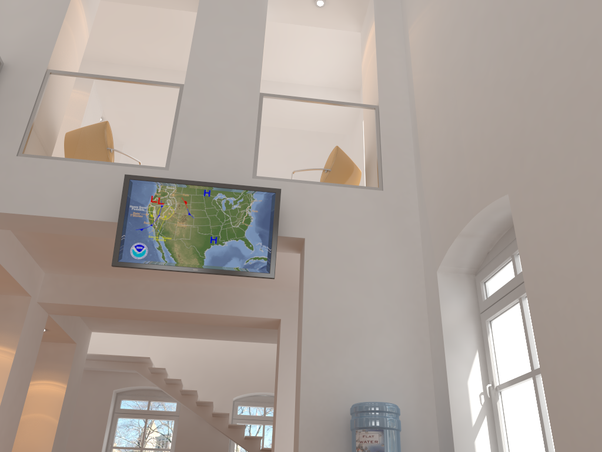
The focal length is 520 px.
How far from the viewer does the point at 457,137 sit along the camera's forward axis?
170 inches

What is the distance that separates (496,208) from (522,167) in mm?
530

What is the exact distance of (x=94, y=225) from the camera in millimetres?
4751

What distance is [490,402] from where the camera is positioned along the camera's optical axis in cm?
404

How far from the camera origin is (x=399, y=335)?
4.52 metres

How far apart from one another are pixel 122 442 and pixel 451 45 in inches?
423

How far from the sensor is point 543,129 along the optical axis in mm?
3012

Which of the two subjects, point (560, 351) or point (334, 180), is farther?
point (334, 180)

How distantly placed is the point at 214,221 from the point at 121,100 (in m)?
1.80

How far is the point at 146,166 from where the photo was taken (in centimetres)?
500

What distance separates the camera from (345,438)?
408cm

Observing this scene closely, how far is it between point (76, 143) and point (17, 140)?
531 mm

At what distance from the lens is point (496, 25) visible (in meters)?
3.75

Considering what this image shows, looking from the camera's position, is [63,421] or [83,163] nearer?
[83,163]

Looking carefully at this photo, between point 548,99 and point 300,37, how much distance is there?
5.47 m

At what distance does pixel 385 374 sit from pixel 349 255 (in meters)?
1.10

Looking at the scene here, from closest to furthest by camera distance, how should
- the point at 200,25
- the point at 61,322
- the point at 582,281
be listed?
the point at 582,281 < the point at 200,25 < the point at 61,322

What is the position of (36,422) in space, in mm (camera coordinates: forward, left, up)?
(7875, 3991, -2961)

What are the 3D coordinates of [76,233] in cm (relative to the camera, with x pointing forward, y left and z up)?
(490, 211, -7)

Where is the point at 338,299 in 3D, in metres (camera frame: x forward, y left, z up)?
(4.60, -0.33, -0.65)

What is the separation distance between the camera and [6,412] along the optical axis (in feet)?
19.9

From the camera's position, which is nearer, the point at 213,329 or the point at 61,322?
the point at 61,322

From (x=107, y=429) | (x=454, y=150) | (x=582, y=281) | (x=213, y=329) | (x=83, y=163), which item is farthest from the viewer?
(x=107, y=429)
